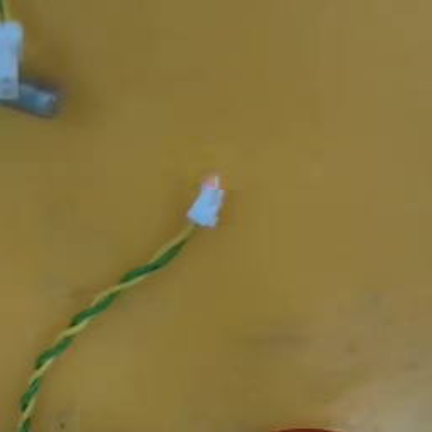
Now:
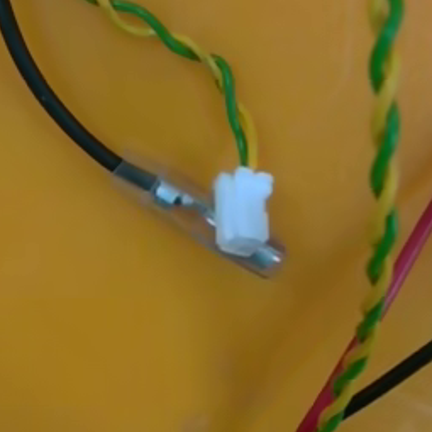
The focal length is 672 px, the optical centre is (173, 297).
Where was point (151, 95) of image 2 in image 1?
out of view
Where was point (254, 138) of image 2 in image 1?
out of view
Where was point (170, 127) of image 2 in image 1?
out of view
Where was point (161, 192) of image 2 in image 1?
out of view
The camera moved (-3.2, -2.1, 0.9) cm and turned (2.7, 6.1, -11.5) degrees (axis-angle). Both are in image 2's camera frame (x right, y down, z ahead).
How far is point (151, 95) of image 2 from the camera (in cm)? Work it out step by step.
In image 1: out of view, so can't triangulate
Depth by eye ≈ 7.7 cm
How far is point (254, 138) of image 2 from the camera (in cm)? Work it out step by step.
In image 1: out of view, so can't triangulate
Depth by eye ≈ 7.7 cm
